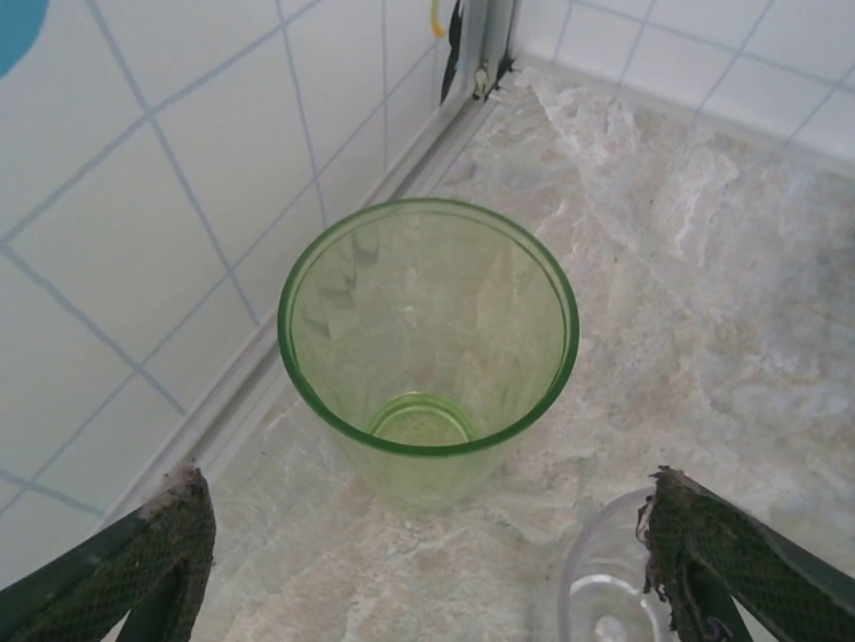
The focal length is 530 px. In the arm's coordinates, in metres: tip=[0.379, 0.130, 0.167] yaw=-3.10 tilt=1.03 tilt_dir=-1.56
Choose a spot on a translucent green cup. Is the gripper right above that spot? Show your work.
Translucent green cup: at (429, 317)
Spot straight below the gripper: (417, 587)
Gap right in the image ≈ 0.003 m
Gap up in the image ≈ 0.088 m
Image right, in the arm's axes = (cos(yaw), sin(yaw)) = (cos(-3.10), sin(-3.10)) = (-0.999, -0.042)
Image up, in the arm's axes = (-sin(yaw), cos(yaw)) = (0.042, -0.999)
Move = gap right × image right + gap up × image up = 0.003 × (-0.999, -0.042) + 0.088 × (0.042, -0.999) = (0.001, -0.088) m
New position = tip + move = (0.379, 0.130) + (0.001, -0.088) = (0.380, 0.042) m
Length of the move = √(0.001² + (-0.088)²) = 0.088 m
Lined up (within 0.02 m)? 0.088 ≥ 0.02, so no
